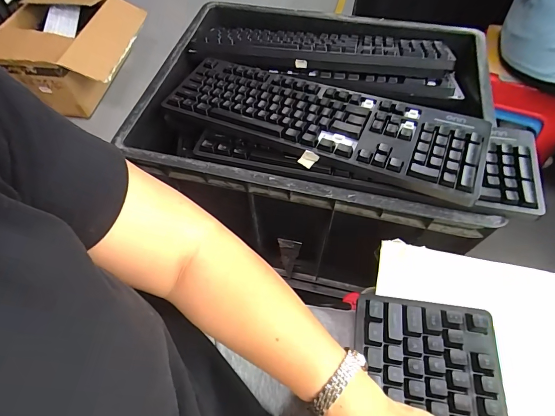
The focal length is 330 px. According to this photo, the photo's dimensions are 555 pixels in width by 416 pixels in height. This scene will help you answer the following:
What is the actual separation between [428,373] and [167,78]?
0.567 meters

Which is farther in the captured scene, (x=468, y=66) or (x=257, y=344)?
(x=468, y=66)

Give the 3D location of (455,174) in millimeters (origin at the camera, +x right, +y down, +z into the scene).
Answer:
(207, -39, 389)

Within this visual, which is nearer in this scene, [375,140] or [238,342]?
[238,342]

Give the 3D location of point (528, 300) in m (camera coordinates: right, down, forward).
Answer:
(0.301, 0.111, 0.401)

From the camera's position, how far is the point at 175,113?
500mm

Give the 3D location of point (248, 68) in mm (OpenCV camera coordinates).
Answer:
(-47, -226, 541)

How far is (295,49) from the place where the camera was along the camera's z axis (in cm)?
56.7

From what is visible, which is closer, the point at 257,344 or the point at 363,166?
the point at 257,344

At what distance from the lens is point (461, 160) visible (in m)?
0.400

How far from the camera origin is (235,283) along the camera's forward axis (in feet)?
0.913

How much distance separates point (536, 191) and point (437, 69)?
245 mm

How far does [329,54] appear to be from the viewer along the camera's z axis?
1.809 ft

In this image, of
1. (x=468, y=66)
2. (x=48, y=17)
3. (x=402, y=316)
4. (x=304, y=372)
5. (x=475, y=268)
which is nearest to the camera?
(x=304, y=372)

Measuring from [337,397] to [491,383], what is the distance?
153 mm

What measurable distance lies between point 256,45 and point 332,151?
289 mm

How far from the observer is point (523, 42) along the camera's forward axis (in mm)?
791

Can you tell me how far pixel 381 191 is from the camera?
41.9 centimetres

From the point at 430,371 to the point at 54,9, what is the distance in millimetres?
2127

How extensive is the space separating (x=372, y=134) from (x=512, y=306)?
0.890ft

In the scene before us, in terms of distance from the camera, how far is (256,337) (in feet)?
0.900

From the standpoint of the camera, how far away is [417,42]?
603 millimetres

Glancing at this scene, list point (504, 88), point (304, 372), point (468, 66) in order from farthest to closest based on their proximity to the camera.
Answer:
point (504, 88)
point (468, 66)
point (304, 372)
